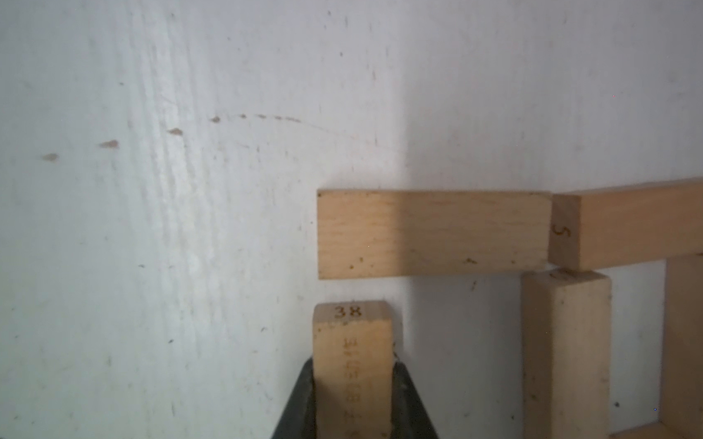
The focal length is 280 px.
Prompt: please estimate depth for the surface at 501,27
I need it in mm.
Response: 95 mm, roughly.

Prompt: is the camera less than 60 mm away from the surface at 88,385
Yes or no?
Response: No.

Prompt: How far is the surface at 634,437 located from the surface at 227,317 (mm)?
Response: Roughly 173 mm.

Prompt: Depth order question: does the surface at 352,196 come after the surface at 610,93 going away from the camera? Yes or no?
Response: No.

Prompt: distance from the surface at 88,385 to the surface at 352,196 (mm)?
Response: My estimate is 99 mm.

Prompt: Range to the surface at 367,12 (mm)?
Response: The surface at 367,12 sits about 88 mm away.

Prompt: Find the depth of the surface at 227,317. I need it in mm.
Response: Somewhere near 91 mm.

